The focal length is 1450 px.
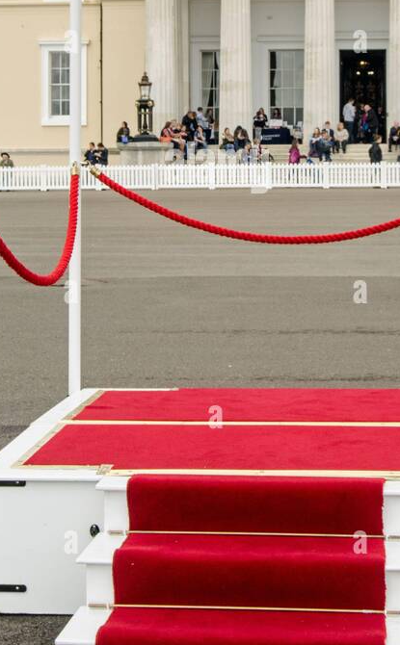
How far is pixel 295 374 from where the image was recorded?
36.3 ft

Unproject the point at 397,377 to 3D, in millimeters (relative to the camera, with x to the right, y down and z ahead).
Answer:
(1468, 410, 10795)

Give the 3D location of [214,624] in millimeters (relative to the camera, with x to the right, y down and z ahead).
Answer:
(52, 1074, 5260)

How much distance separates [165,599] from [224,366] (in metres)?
6.09

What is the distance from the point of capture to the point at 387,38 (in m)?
60.5

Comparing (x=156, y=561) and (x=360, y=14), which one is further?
(x=360, y=14)

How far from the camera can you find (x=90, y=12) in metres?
60.2

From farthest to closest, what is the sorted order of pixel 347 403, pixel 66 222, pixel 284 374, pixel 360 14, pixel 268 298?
pixel 360 14 → pixel 66 222 → pixel 268 298 → pixel 284 374 → pixel 347 403

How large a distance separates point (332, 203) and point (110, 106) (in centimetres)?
2717

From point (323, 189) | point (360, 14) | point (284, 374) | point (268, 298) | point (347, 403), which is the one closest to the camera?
point (347, 403)

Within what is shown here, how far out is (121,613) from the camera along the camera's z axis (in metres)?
5.33

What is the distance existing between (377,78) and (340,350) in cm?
5078

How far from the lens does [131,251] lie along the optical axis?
879 inches

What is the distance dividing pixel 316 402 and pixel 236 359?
4.30 metres

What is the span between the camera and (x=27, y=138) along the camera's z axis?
60.7 meters

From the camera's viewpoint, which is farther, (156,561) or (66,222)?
(66,222)

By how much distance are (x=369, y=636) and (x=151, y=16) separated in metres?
53.8

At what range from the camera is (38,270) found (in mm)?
18591

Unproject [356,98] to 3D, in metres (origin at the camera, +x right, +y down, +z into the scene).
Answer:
(6.70, -9.59, 61.47)

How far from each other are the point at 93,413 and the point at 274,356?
473 centimetres

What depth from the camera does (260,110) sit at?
5706 centimetres

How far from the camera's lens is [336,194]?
3909 centimetres

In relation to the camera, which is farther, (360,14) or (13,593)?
(360,14)
